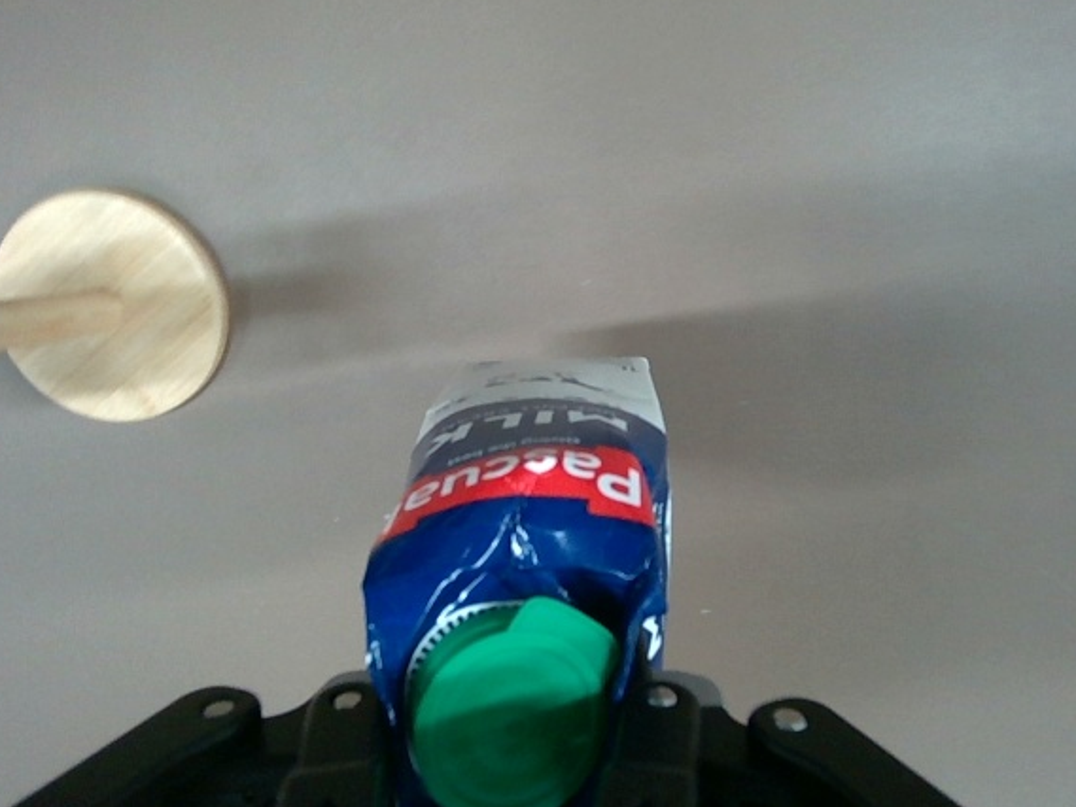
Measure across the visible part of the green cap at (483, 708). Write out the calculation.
True span ≈ 3.1 cm
Opposite edges: (408, 696), (604, 728)
Span in pixels = √((604 - 408)² + (728 - 696)²) = 199 px
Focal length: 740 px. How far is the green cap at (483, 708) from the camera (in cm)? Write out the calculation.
Depth = focal length · true span / span in pixels = 740 · 3.1 / 199 = 11.5 cm
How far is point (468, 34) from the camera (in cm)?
36.7
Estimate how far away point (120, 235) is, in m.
0.382
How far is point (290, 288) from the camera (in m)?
0.396
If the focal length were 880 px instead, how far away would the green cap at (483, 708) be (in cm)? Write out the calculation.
Depth = focal length · true span / span in pixels = 880 · 3.1 / 199 = 13.7 cm
